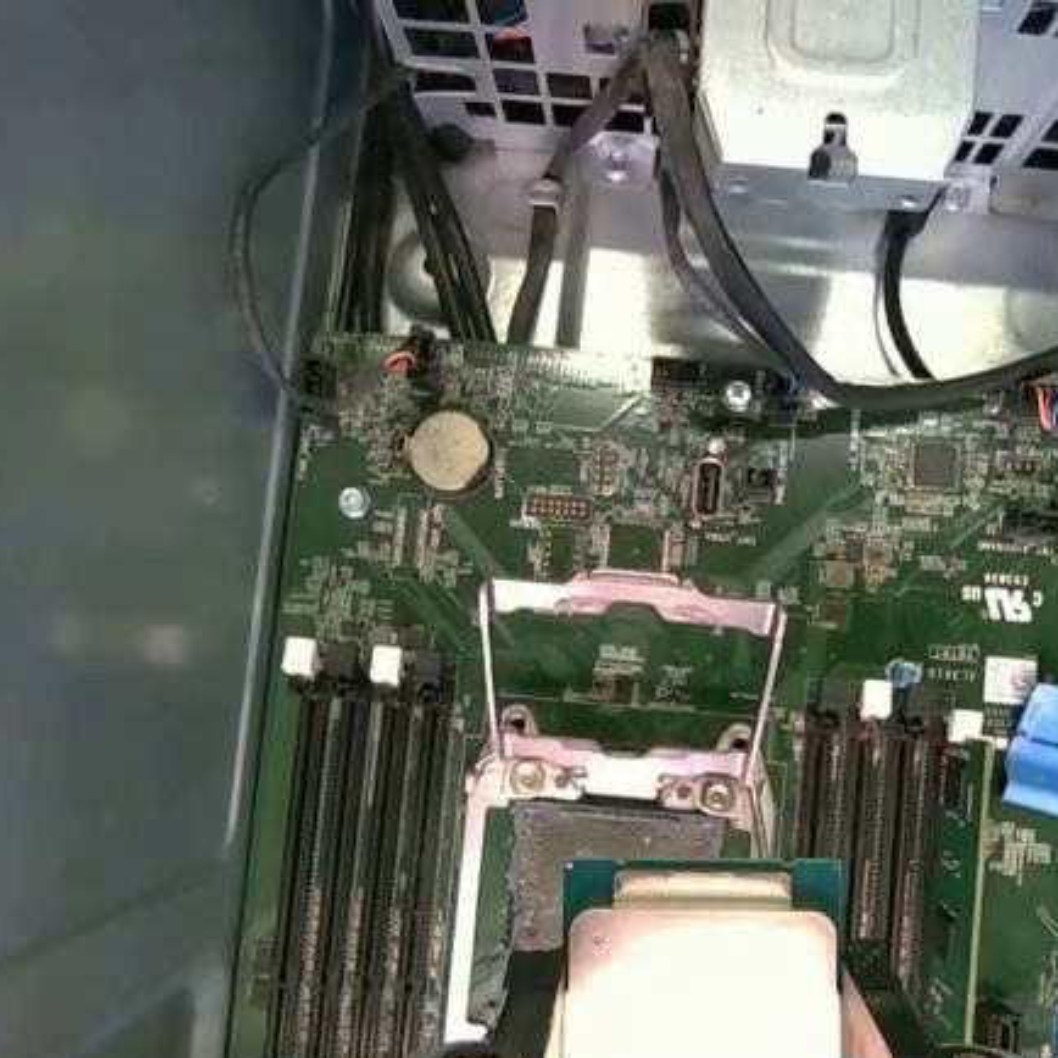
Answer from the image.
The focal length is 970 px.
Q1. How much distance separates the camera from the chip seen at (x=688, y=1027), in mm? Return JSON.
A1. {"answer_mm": 145}

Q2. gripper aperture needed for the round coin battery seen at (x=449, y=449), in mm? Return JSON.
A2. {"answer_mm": 22}

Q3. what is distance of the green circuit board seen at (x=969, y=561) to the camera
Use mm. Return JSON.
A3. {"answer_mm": 244}

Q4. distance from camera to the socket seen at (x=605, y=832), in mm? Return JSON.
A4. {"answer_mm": 235}

